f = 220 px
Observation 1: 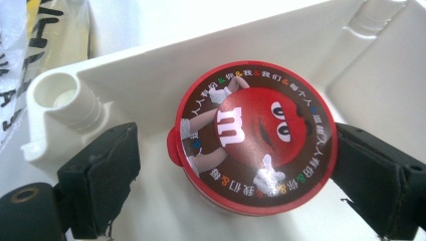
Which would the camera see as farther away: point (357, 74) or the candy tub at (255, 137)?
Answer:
Point (357, 74).
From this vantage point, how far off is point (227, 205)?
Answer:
7 cm.
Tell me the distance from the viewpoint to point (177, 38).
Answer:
10 cm.
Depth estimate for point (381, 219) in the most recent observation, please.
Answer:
6 cm.
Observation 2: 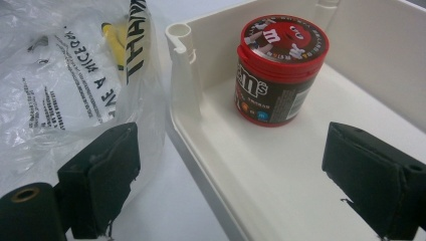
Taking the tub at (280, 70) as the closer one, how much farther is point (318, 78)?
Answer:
9 cm.
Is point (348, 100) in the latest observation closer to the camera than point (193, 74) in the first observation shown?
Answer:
No.
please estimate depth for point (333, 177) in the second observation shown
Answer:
9 cm.
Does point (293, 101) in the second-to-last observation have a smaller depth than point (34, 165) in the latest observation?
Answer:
Yes.
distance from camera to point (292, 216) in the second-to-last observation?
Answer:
14 cm.
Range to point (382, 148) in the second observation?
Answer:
7 cm.
